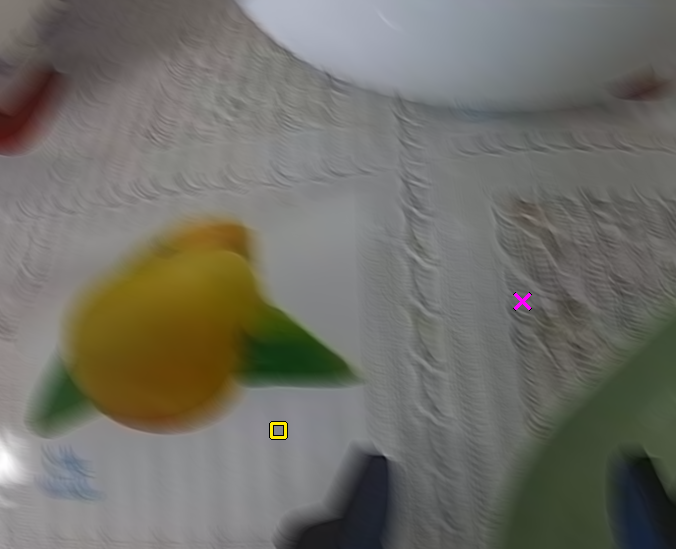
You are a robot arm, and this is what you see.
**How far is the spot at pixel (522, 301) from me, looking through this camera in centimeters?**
15.3cm.

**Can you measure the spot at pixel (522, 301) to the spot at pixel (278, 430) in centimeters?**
7.0cm.

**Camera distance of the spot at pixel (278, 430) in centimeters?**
14.4cm.

